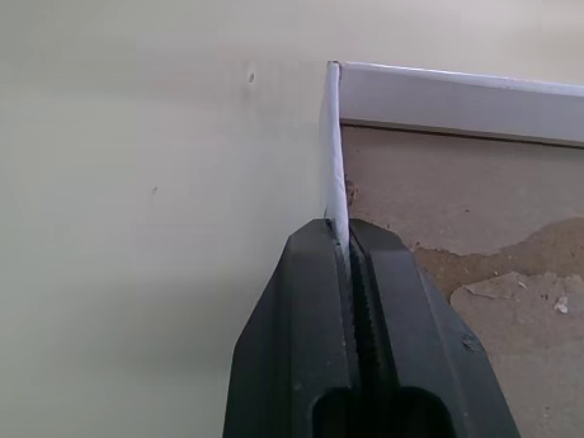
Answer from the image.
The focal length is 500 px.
Question: Please tell me the depth of point 455,86 as seen from the camera. Answer in cm. Digits only.
Answer: 10.9

Question: Depth to point 505,295, please. Answer in cm. Digits only.
Answer: 10.9

Question: Quick one: depth of point 441,268, in cm? Digits only.
Answer: 10.9

Question: Say the depth of point 425,178. Answer in cm. Digits only.
Answer: 11.8

Question: please estimate depth for point 540,405
Answer in cm. Digits only.
Answer: 10.1

Question: what is distance of point 333,89 to the camera
Answer in cm. Digits only.
Answer: 10.8

